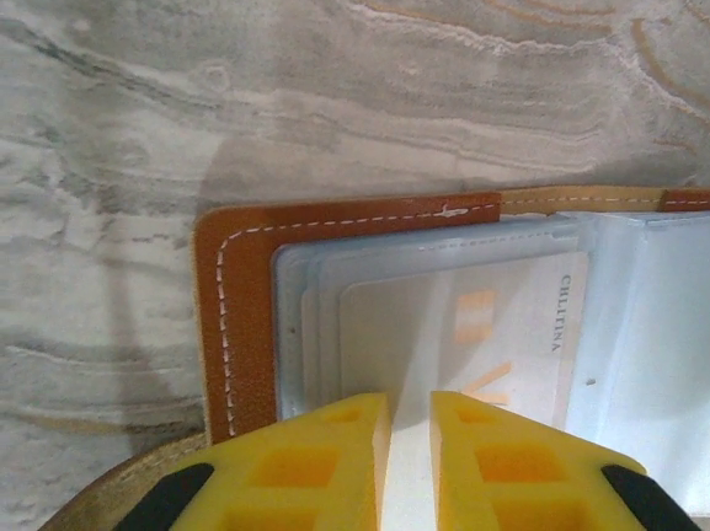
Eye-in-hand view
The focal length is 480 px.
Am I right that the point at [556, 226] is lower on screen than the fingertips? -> no
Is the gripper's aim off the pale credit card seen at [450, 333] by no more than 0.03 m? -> yes
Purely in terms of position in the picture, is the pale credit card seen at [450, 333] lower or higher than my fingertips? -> higher
